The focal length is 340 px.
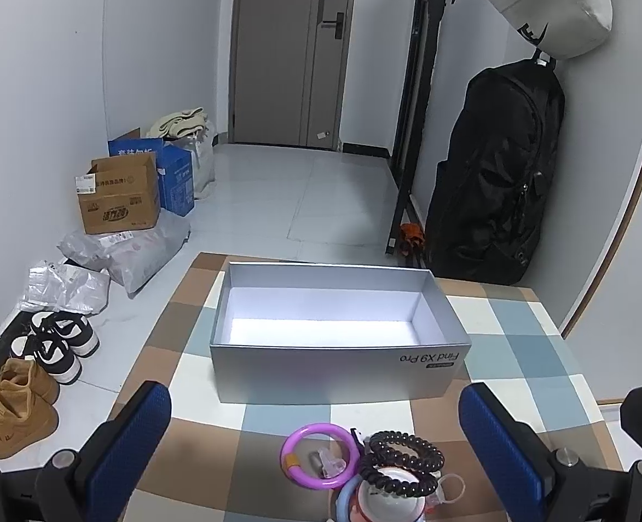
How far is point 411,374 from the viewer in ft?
0.75

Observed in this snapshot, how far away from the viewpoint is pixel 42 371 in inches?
21.75

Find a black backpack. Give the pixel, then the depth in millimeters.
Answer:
(495, 182), 483 millimeters

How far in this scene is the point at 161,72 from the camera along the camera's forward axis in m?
1.38

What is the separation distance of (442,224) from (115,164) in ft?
3.43

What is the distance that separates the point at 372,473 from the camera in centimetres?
16.1

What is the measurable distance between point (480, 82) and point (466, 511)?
642 mm

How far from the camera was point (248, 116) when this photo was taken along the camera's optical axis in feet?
7.84

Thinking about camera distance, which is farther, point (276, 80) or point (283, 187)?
point (276, 80)

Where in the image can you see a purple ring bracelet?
(319, 457)

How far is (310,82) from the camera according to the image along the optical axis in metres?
2.23

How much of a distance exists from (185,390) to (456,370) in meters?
0.21

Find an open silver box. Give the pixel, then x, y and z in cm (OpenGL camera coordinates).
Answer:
(336, 365), at (1.0, -6.8, -21.3)

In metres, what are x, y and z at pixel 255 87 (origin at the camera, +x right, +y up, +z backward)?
(-0.476, 1.314, -2.267)

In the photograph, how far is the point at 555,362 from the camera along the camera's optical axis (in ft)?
0.94

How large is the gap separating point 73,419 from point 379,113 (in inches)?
98.42

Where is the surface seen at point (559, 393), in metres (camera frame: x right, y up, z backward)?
(0.235, -0.123, -0.251)

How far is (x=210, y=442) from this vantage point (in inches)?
7.79

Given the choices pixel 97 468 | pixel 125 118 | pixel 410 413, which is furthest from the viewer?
pixel 125 118

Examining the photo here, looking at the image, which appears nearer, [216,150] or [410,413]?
[410,413]
